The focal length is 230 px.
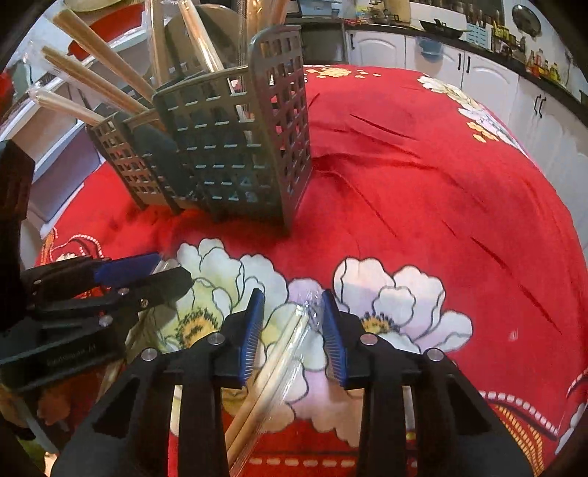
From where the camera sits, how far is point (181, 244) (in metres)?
0.155

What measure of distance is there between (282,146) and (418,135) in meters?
0.163

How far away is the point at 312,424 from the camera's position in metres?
0.080

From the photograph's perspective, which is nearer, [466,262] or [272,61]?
[272,61]

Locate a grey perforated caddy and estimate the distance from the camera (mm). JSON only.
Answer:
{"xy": [235, 154], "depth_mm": 113}

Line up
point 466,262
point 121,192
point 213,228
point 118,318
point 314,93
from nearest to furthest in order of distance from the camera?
1. point 118,318
2. point 466,262
3. point 213,228
4. point 121,192
5. point 314,93

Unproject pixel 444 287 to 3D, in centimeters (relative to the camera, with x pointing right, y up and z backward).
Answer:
(8.8, -2.7, -10.7)

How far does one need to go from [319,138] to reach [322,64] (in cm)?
149.5

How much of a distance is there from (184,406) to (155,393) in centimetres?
1.4

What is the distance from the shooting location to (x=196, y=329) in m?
0.116

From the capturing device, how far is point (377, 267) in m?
0.123

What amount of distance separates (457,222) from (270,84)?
0.474ft

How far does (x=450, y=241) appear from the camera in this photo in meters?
0.121

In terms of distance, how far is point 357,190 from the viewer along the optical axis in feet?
0.514

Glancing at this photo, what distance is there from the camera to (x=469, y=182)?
5.56 inches

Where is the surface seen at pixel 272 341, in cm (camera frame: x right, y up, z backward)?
(-1.0, -5.2, -10.9)

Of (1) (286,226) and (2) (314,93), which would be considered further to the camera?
(2) (314,93)

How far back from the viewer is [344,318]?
92mm
